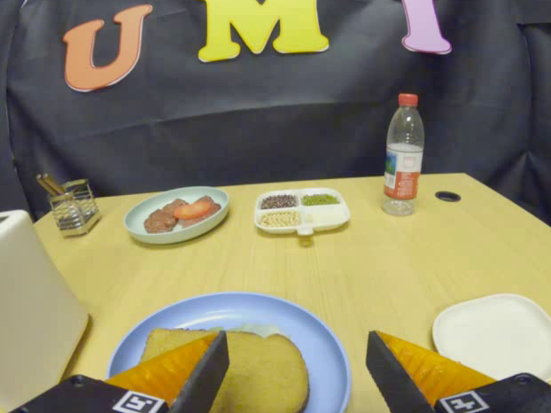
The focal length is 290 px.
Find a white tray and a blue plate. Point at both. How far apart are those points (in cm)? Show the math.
White tray: at (320, 218), depth ≈ 46.8 cm
Blue plate: at (221, 309), depth ≈ 26.1 cm
Gap across the image ≈ 14.7 cm
Depth gap = 46.8 - 26.1 = 20.7 cm
Distance = √(gap across the image² + depth gap²) = √(14.7² + 20.7²) = 25.4 cm
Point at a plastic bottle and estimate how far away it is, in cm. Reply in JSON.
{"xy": [407, 128], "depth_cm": 41.7}
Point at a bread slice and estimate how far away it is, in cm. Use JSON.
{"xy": [265, 389], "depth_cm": 15.1}
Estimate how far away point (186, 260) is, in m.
0.381
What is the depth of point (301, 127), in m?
0.737
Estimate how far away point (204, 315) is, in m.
0.253
